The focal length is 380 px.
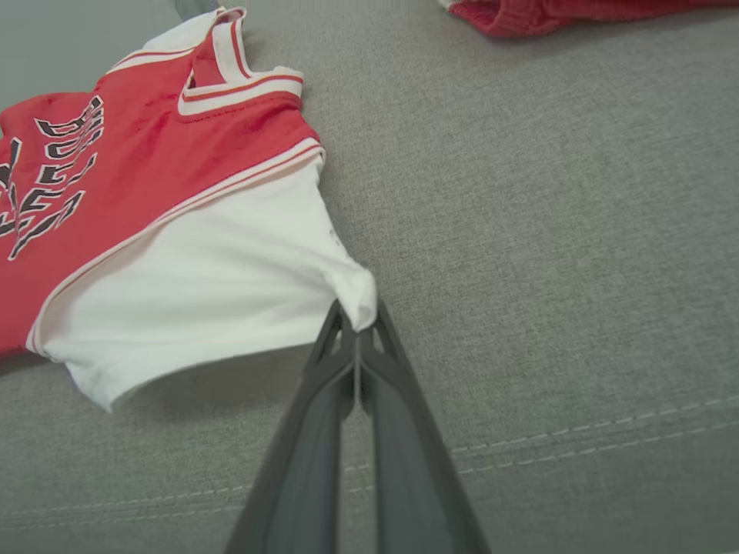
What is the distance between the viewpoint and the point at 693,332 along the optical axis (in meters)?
0.122

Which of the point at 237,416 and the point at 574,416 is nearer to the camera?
the point at 574,416

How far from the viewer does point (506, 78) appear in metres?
0.189

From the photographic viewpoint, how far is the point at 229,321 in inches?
5.81

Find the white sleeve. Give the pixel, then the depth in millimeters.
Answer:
(213, 300), 150 millimeters

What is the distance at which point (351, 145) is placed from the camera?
191 millimetres

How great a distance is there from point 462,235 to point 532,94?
8.3cm

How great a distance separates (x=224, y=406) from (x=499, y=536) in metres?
0.104

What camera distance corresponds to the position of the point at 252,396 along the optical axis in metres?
0.145

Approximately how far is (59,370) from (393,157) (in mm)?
188

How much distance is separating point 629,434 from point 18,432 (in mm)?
244

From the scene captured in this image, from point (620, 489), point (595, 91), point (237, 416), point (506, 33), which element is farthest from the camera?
point (506, 33)

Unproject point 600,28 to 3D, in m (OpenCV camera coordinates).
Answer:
(0.115, -0.125, 0.194)

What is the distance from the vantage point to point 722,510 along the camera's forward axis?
0.356ft

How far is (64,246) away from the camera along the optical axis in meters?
0.193

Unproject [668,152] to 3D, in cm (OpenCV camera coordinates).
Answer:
(11.1, -4.6, 14.6)

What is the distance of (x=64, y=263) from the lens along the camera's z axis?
0.184 meters

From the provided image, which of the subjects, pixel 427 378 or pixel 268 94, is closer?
pixel 427 378
